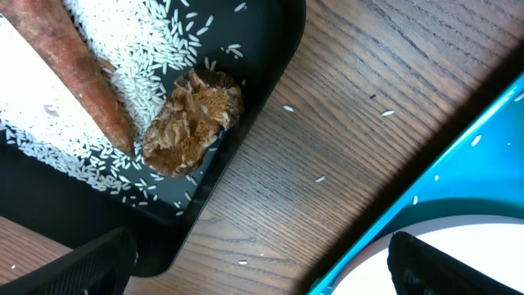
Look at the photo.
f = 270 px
Work out how much the end effector should move sideways and vertically to point at the sausage near [38, 19].
A) 10.7 cm right / 7.2 cm up B) 10.7 cm left / 7.2 cm down C) 10.7 cm right / 7.2 cm down D) 10.7 cm left / 7.2 cm up
D)
Report the distance the sausage near [38, 19] lies ahead of the fingertips along the gripper's heading.
A) 3.1 cm B) 10.5 cm C) 4.7 cm D) 7.0 cm
D)
How far does the TCP still need to travel forward to reach the level of the black tray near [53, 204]?
A) 10.4 cm B) 6.8 cm
B)
Would you say the black tray is left or right of the gripper?
A) left B) right
A)
